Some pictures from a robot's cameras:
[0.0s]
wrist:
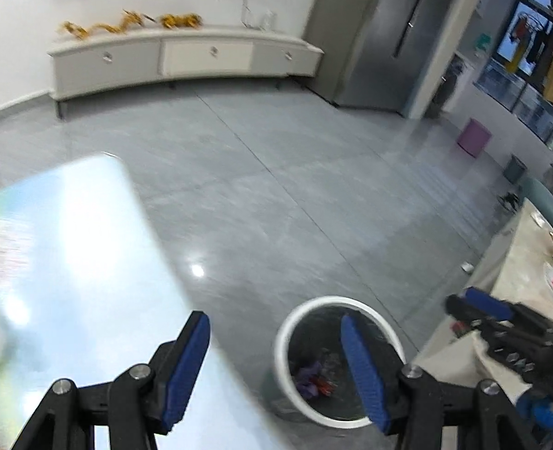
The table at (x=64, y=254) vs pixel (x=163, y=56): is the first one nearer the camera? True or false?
True.

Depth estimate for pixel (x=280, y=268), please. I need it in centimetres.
It's roughly 87 cm from the lens.

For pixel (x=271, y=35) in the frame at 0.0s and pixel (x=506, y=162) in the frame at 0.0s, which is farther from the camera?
Pixel (x=506, y=162) in the frame at 0.0s, it's more distant.

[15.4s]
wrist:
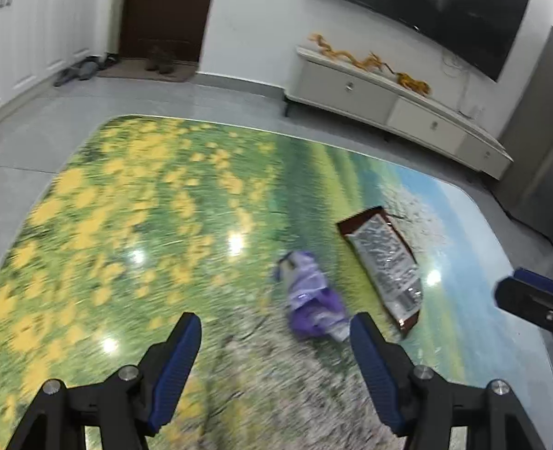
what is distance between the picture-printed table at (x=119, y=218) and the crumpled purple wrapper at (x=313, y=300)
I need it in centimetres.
My estimate is 16 cm.

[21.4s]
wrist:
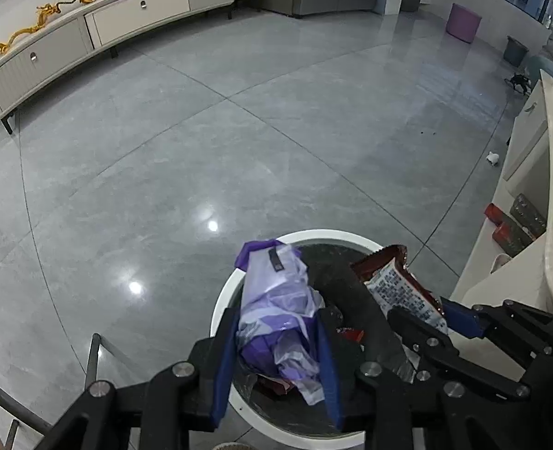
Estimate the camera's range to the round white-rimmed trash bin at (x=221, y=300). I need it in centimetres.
It's 29 cm away.

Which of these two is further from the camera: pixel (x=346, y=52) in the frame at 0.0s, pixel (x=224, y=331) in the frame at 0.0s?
Pixel (x=346, y=52) in the frame at 0.0s is the more distant one.

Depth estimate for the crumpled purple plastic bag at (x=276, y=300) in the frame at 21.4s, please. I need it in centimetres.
The crumpled purple plastic bag at (x=276, y=300) in the frame at 21.4s sits about 11 cm away.

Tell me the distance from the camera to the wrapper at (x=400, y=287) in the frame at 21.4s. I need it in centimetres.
Somewhere near 17 cm.

